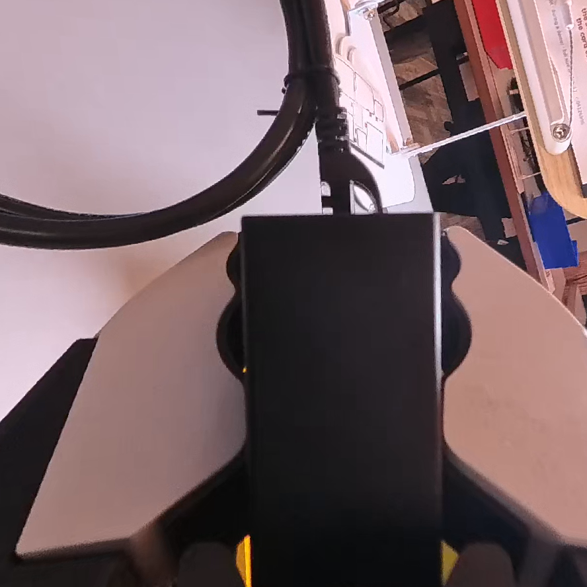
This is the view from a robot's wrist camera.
the point at (334,19) depth value (cm) = 46
camera-to-point at (301,254) distance (cm) = 7
camera-to-black switch near (339,405) distance (cm) = 7
the point at (540,82) depth value (cm) = 35
depth of the point at (141,82) (cm) = 25
